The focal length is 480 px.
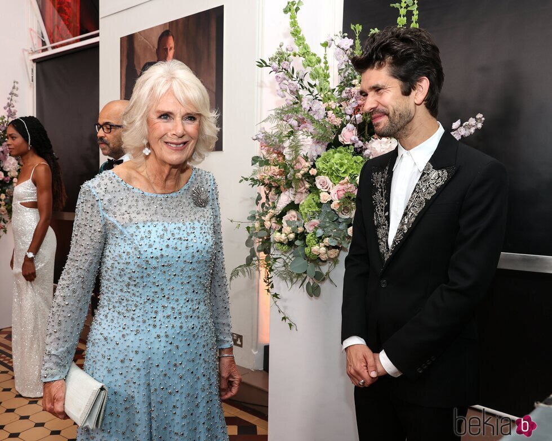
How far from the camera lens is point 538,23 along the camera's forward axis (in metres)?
2.38

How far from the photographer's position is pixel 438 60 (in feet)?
5.66

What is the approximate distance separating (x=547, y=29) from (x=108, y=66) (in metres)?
4.29

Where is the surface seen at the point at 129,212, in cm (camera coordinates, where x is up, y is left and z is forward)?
(3, 49, 160)

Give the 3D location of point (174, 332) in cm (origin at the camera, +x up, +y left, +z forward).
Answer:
(-38, 35, 163)

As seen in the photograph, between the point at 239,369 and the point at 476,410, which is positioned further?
the point at 239,369

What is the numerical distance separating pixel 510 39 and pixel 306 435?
2.28 metres

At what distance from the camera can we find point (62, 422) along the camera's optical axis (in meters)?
3.47

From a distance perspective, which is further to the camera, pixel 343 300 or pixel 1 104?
pixel 1 104

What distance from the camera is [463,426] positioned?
5.37 ft

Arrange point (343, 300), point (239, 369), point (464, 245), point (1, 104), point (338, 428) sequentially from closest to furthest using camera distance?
point (464, 245), point (343, 300), point (338, 428), point (239, 369), point (1, 104)

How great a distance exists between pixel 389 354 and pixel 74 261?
1080 millimetres

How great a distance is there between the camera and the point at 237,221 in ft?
12.7

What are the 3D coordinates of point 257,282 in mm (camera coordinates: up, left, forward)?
(-498, 148, 3848)

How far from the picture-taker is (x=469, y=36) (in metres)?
2.64

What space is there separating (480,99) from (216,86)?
7.38 ft

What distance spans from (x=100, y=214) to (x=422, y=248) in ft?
3.51

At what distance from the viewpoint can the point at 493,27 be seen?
2551 mm

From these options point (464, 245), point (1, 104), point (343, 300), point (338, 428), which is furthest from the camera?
point (1, 104)

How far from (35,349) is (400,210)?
3.58 meters

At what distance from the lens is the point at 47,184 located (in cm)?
392

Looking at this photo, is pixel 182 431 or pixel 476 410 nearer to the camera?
pixel 182 431

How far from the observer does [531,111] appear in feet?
7.91
